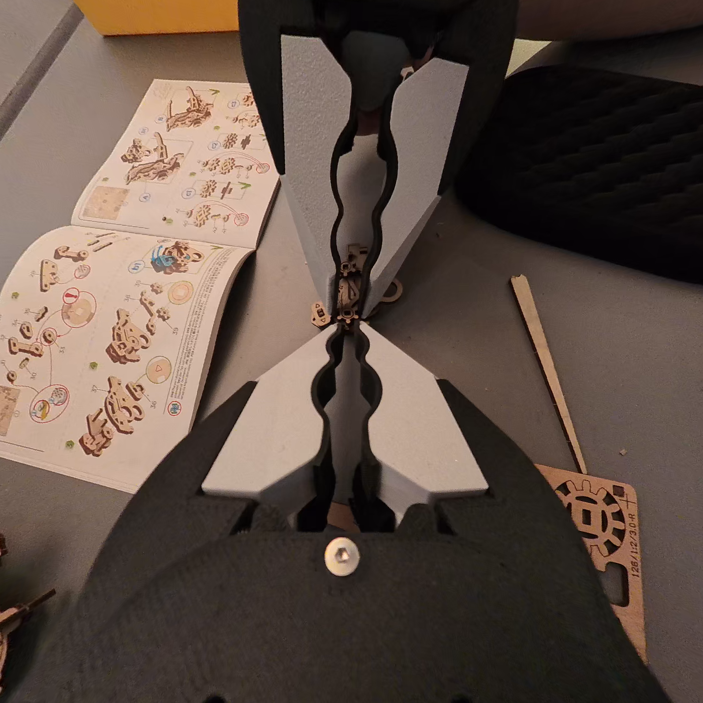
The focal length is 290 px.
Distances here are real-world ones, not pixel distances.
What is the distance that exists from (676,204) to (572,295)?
6.6cm

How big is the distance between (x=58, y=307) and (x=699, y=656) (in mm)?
345

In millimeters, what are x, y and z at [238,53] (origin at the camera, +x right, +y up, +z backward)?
(-98, 259, -256)

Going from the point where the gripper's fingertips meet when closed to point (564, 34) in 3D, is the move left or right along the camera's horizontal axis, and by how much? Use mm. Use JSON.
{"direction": "right", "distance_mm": 144}

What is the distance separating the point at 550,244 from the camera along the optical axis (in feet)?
0.572

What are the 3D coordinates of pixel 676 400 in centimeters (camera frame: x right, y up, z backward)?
(15.8, -2.4, -14.4)

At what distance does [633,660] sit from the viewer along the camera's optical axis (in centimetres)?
4.2

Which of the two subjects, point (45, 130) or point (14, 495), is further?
point (45, 130)

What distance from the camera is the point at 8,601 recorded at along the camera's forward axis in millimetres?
140

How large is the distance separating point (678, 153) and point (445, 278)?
0.469ft

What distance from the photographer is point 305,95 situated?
106mm

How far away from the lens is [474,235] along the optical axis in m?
0.182

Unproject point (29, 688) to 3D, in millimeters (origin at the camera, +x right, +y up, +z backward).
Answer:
(-44, -46, -41)

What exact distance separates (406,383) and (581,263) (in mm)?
150

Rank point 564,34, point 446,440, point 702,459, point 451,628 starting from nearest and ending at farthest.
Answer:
1. point 451,628
2. point 446,440
3. point 702,459
4. point 564,34

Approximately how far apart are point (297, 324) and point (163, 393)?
81 millimetres

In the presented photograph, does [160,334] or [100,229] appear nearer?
[160,334]

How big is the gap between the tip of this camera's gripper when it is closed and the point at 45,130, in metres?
0.320

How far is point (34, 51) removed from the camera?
0.930 feet

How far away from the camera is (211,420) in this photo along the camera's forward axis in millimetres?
82

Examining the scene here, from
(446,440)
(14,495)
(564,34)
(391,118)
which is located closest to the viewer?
(446,440)

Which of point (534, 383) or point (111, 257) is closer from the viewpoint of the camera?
point (534, 383)

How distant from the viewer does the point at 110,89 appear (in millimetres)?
255

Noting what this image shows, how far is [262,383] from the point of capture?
0.095 m

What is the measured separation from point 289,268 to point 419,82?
111 mm

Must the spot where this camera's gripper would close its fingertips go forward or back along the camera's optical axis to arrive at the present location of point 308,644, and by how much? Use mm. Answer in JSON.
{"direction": "back", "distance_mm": 112}

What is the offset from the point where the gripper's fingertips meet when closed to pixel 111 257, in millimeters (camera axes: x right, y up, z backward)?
(-147, 43, -29)
